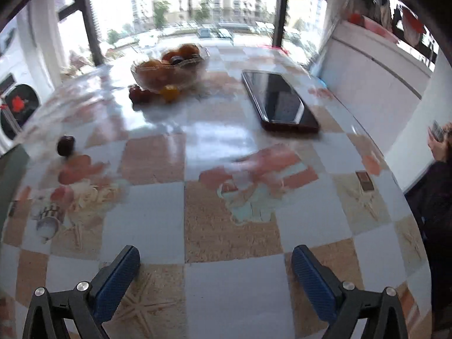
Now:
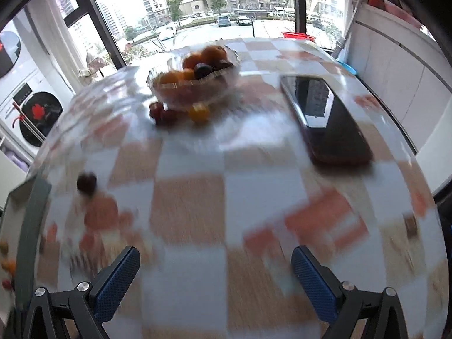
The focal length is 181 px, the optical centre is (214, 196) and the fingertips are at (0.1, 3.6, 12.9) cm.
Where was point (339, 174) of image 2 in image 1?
[289, 137]
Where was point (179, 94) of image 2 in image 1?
[155, 77]
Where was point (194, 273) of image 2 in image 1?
[154, 205]
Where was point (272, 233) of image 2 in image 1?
[227, 173]
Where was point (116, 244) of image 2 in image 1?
[86, 191]
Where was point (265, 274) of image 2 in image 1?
[220, 203]
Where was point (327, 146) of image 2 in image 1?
[277, 116]
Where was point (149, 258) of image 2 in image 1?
[114, 197]
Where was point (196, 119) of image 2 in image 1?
[167, 97]
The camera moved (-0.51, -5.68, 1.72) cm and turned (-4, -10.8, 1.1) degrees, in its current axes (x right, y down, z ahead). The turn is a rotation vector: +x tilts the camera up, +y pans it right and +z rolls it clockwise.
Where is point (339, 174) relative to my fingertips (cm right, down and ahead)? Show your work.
Match in image 1: (289, 137)
Lens distortion: too large to triangulate
Depth by eye: about 13.5 cm
Right of the camera: about 11.4 cm
Down from the camera: about -2.0 cm
Offset = (right, down, depth) - fingertips = (11.4, -2.0, 13.5) - (0.1, 3.6, 12.9) = (11.3, -5.6, 0.6) cm
Would the fingertips close on that exact spot? no
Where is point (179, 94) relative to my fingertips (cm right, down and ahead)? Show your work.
Match in image 1: (155, 77)
Lens distortion: too large to triangulate
Depth by eye: about 18.2 cm
Right of the camera: about -4.1 cm
Down from the camera: about -11.7 cm
Offset = (right, down, depth) - fingertips = (-4.1, -11.7, 18.2) - (0.1, 3.6, 12.9) = (-4.2, -15.3, 5.3) cm
Would the fingertips close on that exact spot? no
